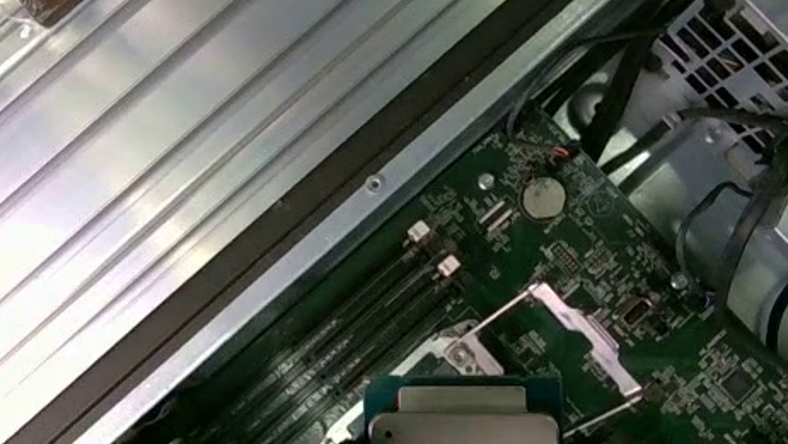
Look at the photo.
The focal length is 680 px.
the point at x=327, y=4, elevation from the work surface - 0.0 cm
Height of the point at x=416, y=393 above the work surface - 19.7 cm
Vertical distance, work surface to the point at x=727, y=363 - 3.5 cm
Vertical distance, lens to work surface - 35.5 cm
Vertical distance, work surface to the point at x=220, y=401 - 3.4 cm
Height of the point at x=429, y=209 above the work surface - 3.1 cm
